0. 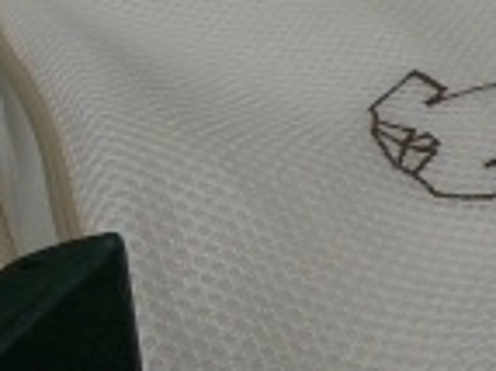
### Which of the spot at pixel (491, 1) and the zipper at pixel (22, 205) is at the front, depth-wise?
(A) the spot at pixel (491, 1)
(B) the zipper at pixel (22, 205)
(B) the zipper at pixel (22, 205)

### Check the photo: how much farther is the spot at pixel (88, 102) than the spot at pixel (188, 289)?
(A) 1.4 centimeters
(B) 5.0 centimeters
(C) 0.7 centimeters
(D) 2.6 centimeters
(B) 5.0 centimeters

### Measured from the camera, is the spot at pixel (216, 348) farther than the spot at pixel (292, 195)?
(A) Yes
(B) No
(B) No

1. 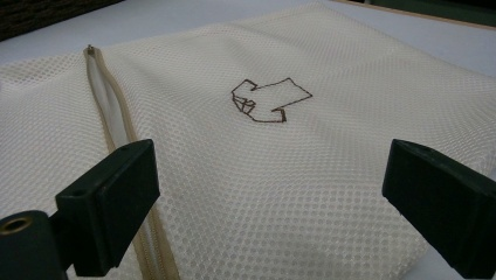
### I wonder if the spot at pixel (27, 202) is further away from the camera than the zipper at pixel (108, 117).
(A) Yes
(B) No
(B) No

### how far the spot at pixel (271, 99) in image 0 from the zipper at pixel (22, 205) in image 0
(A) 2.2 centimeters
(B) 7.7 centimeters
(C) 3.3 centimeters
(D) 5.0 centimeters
(B) 7.7 centimeters

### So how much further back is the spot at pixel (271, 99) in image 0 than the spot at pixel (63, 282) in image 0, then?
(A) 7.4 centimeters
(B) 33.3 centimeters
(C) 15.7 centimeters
(C) 15.7 centimeters

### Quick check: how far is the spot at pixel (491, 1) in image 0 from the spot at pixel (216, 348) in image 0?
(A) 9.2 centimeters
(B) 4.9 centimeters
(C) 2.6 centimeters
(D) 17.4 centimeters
(D) 17.4 centimeters

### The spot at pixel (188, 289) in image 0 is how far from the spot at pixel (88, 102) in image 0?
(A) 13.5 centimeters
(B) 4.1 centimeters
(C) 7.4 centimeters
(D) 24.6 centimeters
(C) 7.4 centimeters

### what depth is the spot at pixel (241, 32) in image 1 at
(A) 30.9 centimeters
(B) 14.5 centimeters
(A) 30.9 centimeters

